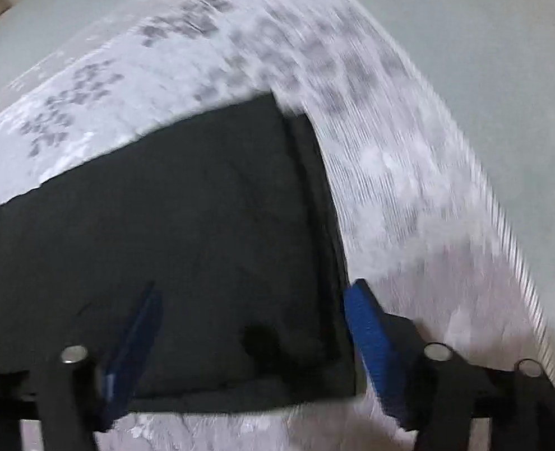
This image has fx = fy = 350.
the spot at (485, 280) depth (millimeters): 181
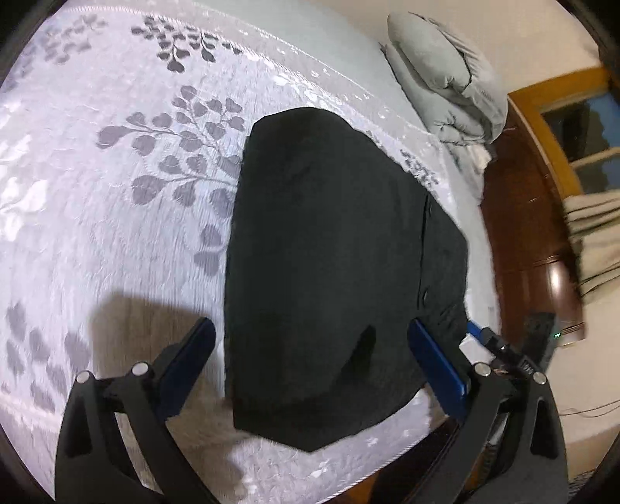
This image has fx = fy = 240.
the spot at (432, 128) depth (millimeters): 773
